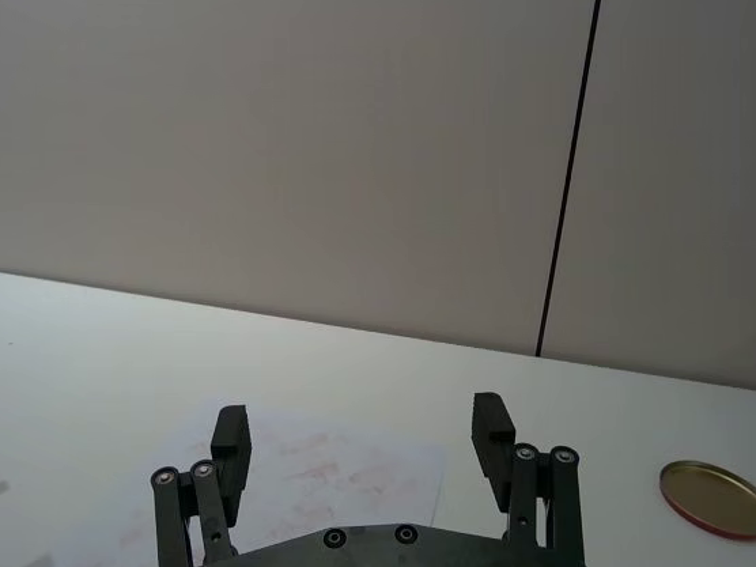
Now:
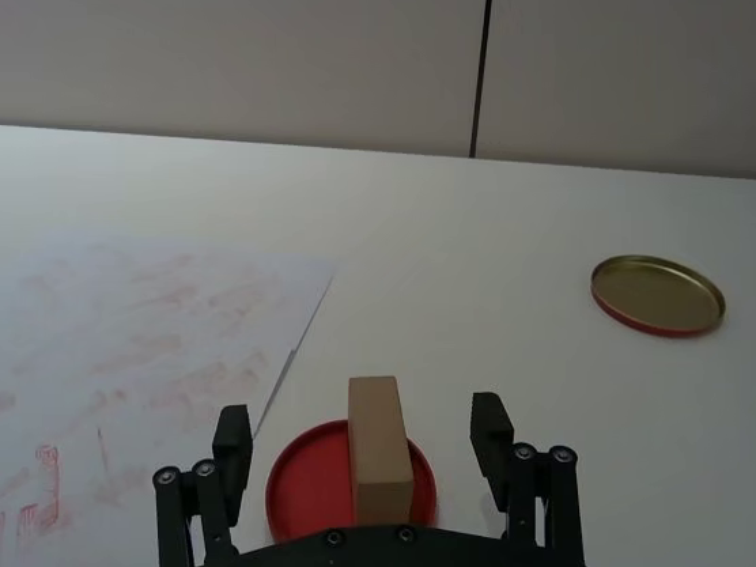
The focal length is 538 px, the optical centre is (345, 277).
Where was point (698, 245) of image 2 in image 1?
[743, 453]
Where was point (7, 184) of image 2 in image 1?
[157, 354]
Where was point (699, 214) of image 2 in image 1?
[740, 424]
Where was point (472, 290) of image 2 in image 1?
hidden
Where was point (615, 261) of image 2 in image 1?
[680, 464]
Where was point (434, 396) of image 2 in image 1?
out of view
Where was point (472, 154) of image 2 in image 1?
[538, 352]
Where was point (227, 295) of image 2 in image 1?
[363, 473]
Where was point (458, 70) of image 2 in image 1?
[532, 289]
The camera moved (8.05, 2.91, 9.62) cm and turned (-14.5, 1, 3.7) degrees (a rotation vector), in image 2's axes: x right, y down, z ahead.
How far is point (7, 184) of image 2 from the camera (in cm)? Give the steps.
Match in image 1: (157, 354)
Lens distortion: small
With the camera's turn undone = (157, 354) rotated by (14.5, -1, -3.7) degrees = (149, 230)
Disparity in x = 149 - 7 = 142 px
Pixels from centre = 149 - 345 = -196 px
Depth = (focal length × move right - pixels from centre × move ahead) / disparity = (538 × 8.05 - (-196) × 9.62) / 142 = (4330.9 - (-1885.52)) / 142 = 6216.42 / 142 = 43.8 cm
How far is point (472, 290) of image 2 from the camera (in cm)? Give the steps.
Match in image 1: hidden, so can't triangulate
Depth by eye ≈ 30.8 cm
